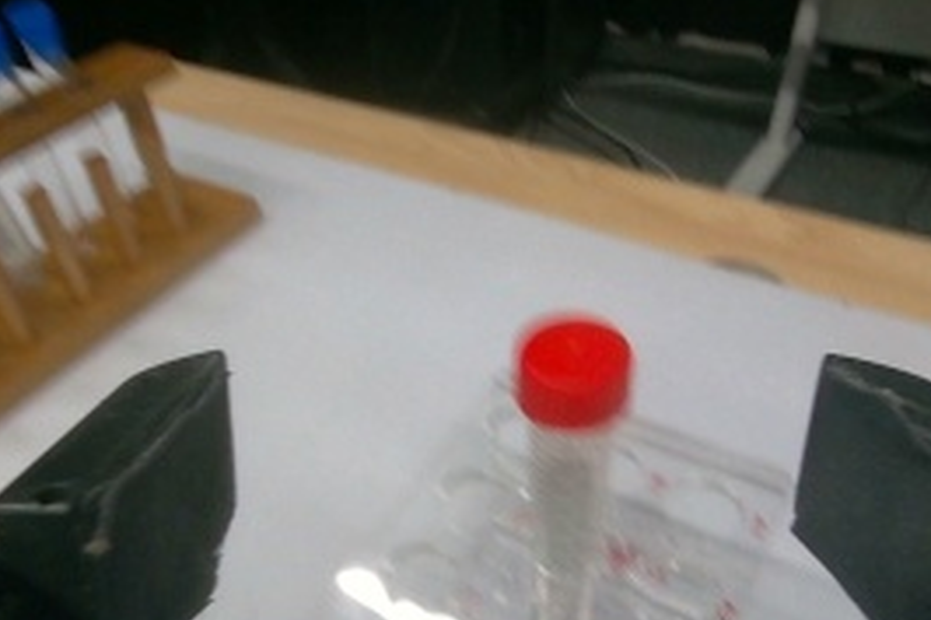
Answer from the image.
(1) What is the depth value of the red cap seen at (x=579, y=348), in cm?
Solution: ~13.5cm
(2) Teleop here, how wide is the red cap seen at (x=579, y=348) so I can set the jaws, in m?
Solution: ~0.018m
